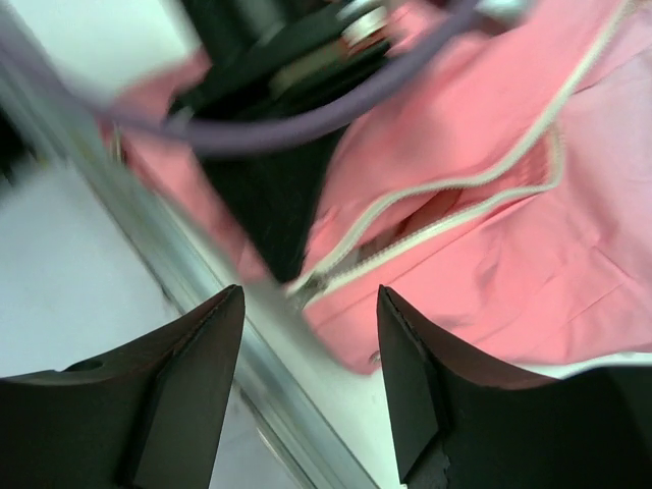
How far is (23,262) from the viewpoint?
33.8 centimetres

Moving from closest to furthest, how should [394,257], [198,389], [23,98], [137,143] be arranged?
1. [198,389]
2. [394,257]
3. [137,143]
4. [23,98]

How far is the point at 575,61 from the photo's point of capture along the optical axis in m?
0.28

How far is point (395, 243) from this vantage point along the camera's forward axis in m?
0.23

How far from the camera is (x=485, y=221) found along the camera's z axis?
229mm

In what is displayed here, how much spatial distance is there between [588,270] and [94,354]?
39.8 cm

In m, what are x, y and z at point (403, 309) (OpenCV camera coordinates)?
(0.023, 0.017, 0.118)

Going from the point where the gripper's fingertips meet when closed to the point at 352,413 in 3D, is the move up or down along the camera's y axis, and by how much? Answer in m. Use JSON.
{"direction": "down", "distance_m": 0.115}

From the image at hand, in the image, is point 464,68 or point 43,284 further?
point 43,284

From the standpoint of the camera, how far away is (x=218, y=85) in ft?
0.50

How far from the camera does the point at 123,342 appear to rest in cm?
32.9

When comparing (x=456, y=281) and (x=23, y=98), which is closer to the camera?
(x=456, y=281)

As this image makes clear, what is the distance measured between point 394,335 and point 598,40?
0.30 meters

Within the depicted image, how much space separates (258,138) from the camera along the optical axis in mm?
170

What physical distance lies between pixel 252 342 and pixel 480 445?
28.7 cm

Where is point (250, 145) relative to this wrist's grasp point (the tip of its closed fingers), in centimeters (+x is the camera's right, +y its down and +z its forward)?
(-2.6, -6.1, 2.0)

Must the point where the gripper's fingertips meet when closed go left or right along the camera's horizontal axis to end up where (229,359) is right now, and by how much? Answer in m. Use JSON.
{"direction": "left", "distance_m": 0.024}

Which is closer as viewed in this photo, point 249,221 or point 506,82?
point 249,221

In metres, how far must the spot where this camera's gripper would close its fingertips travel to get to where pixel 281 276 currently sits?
0.06

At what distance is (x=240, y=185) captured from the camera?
188 millimetres

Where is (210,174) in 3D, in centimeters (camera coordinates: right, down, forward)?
(-5.1, -3.4, 17.7)

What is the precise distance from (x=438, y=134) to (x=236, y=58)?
15.1cm

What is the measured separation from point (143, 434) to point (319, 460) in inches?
11.29

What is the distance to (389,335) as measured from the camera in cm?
12.3

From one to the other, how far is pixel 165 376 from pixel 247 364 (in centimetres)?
26.1

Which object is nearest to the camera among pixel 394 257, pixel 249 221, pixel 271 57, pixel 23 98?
pixel 271 57

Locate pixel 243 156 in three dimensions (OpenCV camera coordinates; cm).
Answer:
(-3.8, -4.3, 18.2)
